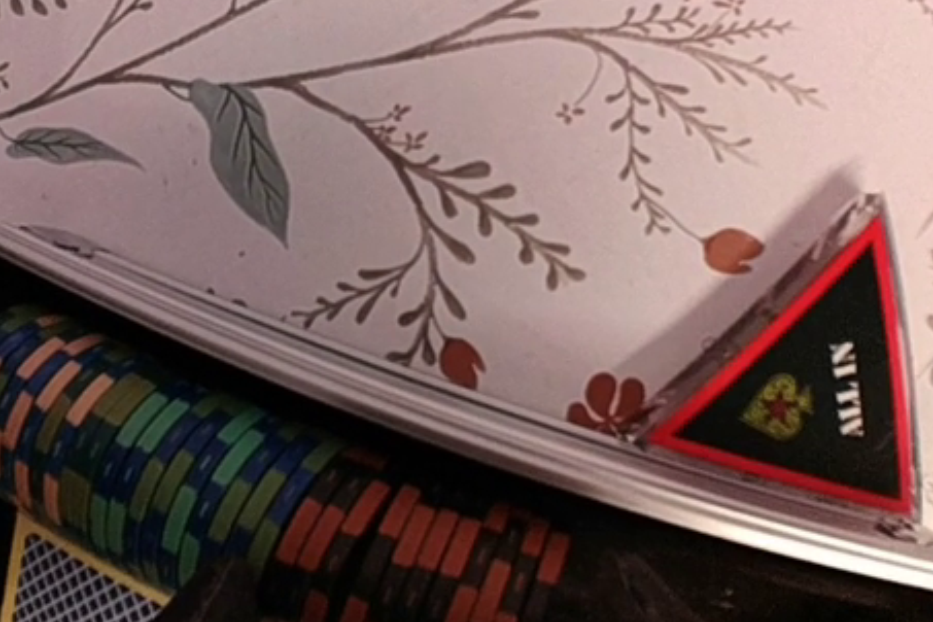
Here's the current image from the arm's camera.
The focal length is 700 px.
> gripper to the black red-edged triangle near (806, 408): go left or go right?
Right, judging by the image.
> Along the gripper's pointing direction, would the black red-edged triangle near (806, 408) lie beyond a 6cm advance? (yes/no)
No
